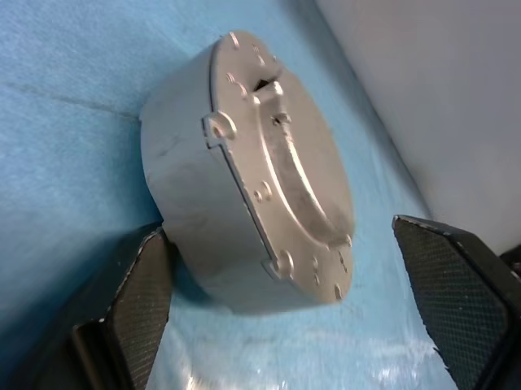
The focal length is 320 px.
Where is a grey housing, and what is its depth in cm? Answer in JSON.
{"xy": [245, 174], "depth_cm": 7.8}
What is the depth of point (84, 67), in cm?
10.2
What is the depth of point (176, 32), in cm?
14.8
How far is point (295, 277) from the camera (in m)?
0.084
